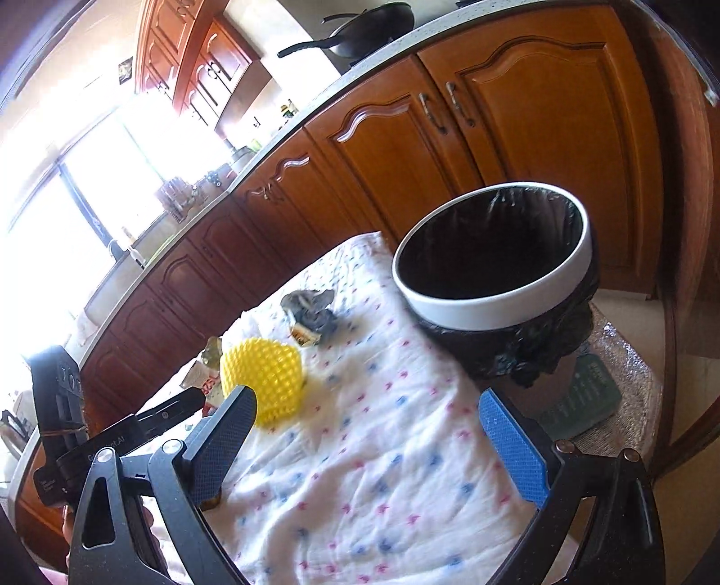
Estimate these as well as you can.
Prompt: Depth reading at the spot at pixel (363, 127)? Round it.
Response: 63 centimetres

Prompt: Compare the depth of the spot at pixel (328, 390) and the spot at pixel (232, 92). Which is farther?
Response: The spot at pixel (232, 92)

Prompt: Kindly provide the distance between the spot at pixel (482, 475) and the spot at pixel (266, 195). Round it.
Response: 135 centimetres

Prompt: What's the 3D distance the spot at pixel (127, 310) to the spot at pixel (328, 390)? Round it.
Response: 154 centimetres

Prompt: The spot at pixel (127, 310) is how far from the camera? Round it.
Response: 111 centimetres

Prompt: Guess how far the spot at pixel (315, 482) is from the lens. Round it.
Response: 17 centimetres

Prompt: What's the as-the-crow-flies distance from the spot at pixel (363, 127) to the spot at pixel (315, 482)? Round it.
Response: 77 centimetres

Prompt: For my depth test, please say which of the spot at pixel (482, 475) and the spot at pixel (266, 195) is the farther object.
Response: The spot at pixel (266, 195)

